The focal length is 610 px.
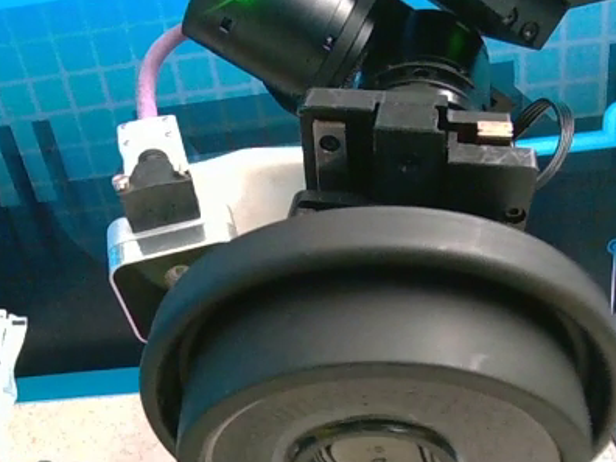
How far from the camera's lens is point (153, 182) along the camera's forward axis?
0.629ft

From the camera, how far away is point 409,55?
231 millimetres

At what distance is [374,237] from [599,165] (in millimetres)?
587

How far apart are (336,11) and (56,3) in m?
0.465

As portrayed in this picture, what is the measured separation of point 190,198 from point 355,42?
89 mm

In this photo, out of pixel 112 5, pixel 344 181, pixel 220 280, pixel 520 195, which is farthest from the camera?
pixel 112 5

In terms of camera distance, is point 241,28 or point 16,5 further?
point 16,5

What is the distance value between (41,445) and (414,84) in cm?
57.9

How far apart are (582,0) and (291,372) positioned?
19.2 cm

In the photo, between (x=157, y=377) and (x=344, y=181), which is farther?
(x=344, y=181)

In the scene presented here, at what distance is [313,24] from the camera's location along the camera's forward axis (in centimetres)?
22.6

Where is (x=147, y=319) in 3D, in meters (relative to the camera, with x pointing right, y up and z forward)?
(-0.055, -0.030, 0.207)

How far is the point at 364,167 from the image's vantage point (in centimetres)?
17.9

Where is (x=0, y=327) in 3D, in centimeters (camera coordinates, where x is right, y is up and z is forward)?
(-22.6, -7.2, 45.1)

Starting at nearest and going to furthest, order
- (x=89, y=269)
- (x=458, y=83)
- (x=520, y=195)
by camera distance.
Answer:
(x=520, y=195), (x=458, y=83), (x=89, y=269)

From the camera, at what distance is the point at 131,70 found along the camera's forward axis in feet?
2.017

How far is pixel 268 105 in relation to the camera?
615 millimetres

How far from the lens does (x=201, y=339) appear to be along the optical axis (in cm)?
9.7

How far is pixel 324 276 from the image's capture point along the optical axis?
3.66 inches

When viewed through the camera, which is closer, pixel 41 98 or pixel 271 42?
pixel 271 42

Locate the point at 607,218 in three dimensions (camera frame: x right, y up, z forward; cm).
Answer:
(31.3, 1.3, 62.0)

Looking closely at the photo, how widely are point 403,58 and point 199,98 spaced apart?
0.419 meters

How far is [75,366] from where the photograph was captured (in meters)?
0.758
